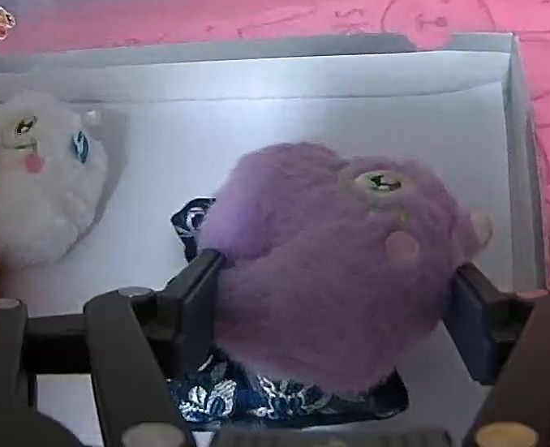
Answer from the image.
The estimated depth of the spot at pixel <203, 397> from the camera is 0.146m.
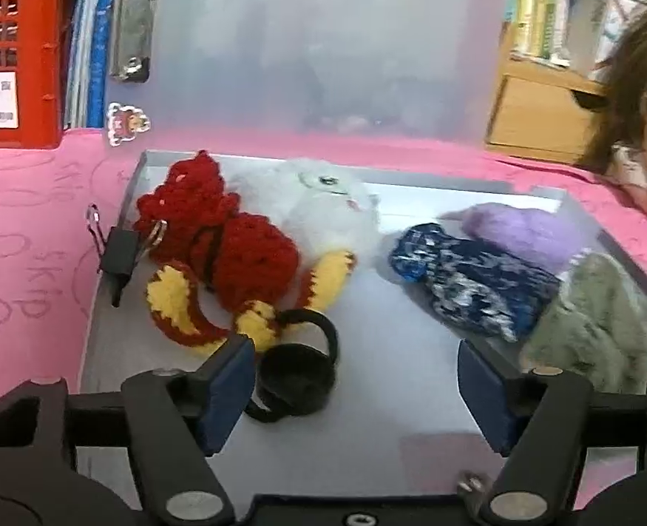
The estimated depth of the spot at pixel <205, 254> from the camera is 0.254m.
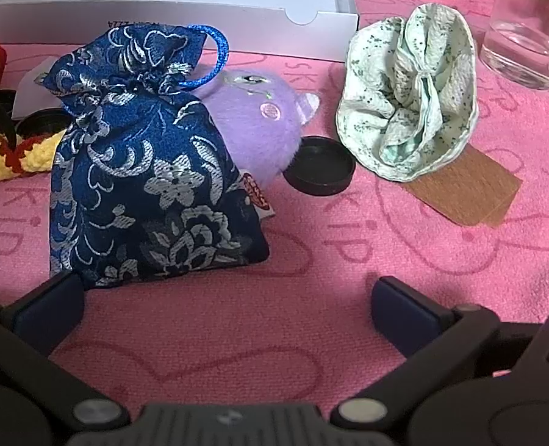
The estimated depth of the spot at pixel <175, 185> from the camera is 0.146m.
